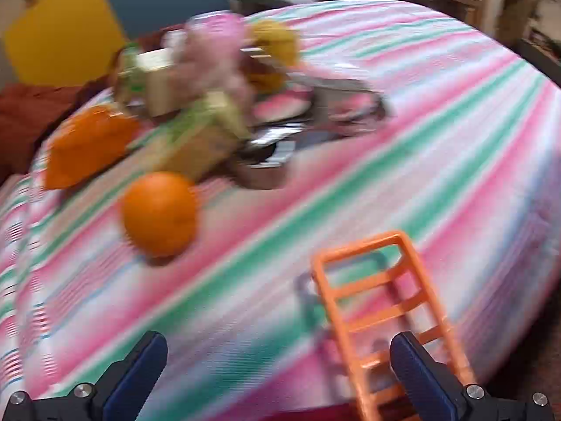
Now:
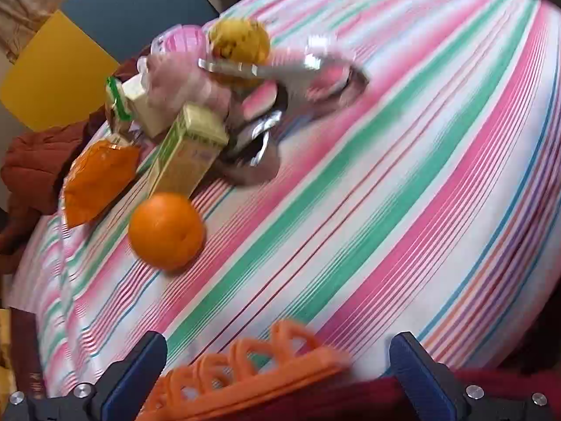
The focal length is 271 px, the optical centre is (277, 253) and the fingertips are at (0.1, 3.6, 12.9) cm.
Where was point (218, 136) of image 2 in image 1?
[237, 129]
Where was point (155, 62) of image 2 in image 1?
[193, 38]
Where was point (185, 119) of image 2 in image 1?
[207, 104]
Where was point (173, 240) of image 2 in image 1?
[169, 224]
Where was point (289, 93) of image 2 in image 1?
[314, 106]
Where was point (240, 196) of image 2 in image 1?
[244, 196]
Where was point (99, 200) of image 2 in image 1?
[82, 168]
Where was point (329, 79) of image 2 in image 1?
[353, 104]
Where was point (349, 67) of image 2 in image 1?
[376, 97]
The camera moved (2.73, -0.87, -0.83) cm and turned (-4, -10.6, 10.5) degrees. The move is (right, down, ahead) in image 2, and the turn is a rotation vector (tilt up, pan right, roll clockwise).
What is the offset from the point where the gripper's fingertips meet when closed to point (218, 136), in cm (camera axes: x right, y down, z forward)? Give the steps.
Match in image 1: (237, 129)
Lens distortion: large, but it mostly cancels out here
With the camera's turn undone = (237, 129) rotated by (4, 10.6, -10.5) degrees = (263, 113)
Disparity in x = 263 - 218 = 45 px
Pixels from centre = 263 - 277 = -14 px
Depth = (focal length × move right - pixels from centre × move ahead) / disparity = (271 × 2.73 - (-14) × (-0.83)) / 45 = (739.83 - 11.62) / 45 = 728.21 / 45 = 16.2 cm
Right of the camera ≈ -3.9 cm
Down from the camera ≈ -7.6 cm
From the fingertips = (right, down, depth) - fingertips = (-3.9, -7.6, 16.2) - (0.1, 3.6, 12.9) = (-4.0, -11.2, 3.3) cm
Between the fingers? no
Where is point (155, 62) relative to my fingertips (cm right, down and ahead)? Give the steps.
Match in image 1: (193, 38)
Lens distortion: large, but it mostly cancels out here
With the camera's turn undone = (193, 38) rotated by (4, 10.6, -10.5) degrees = (203, 33)
Disparity in x = 203 - 155 = 48 px
Pixels from centre = 203 - 277 = -74 px
Depth = (focal length × move right - pixels from centre × move ahead) / disparity = (271 × 2.73 - (-74) × (-0.83)) / 48 = (739.83 - 61.42) / 48 = 678.41 / 48 = 14.1 cm
Right of the camera ≈ -8.6 cm
Down from the camera ≈ -13.4 cm
From the fingertips = (right, down, depth) - fingertips = (-8.6, -13.4, 14.1) - (0.1, 3.6, 12.9) = (-8.7, -17.0, 1.2) cm
Between the fingers? no
